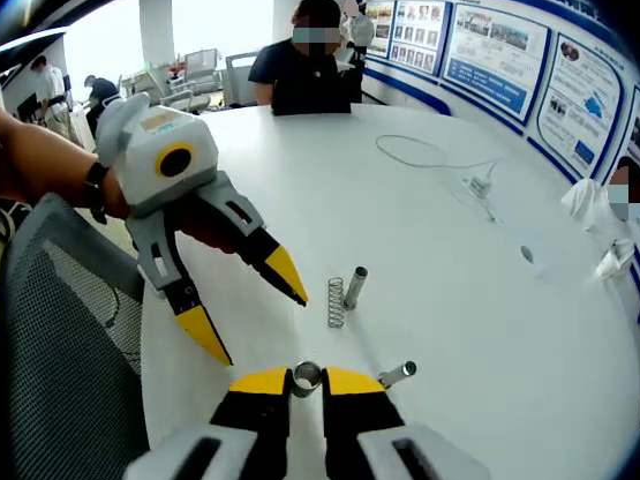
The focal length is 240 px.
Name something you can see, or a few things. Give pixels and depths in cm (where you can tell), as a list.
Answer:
- mesh chair (62, 351)
- held spring (306, 375): 11.6 cm

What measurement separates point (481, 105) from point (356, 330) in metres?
2.59

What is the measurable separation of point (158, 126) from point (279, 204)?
0.23 m

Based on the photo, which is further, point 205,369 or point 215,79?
point 215,79

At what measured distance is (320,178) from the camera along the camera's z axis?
39.3cm

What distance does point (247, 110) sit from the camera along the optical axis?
2.071 feet

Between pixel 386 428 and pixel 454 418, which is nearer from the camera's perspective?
pixel 386 428

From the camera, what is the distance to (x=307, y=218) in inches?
12.79

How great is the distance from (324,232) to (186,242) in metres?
0.18

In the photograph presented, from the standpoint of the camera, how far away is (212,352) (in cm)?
13.6

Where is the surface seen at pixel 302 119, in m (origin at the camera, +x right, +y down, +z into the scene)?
(-0.042, -0.319, 0.586)

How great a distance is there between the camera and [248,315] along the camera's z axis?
0.735 ft

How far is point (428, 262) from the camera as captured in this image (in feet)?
0.96

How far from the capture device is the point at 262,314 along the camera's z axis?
227 mm

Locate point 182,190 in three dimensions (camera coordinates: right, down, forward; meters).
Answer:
(-0.103, -0.039, 0.161)

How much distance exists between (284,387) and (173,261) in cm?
11.8

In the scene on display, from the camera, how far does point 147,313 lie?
207mm

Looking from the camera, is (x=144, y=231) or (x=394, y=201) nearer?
(x=144, y=231)
